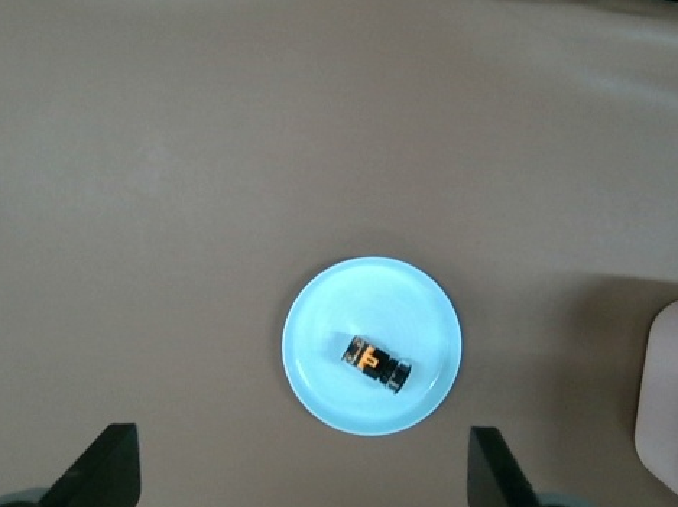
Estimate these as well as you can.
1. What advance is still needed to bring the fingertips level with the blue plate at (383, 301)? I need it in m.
0.428 m along the approach axis.
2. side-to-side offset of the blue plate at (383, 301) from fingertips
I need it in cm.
5.7 cm to the right to line up with the blue plate at (383, 301).
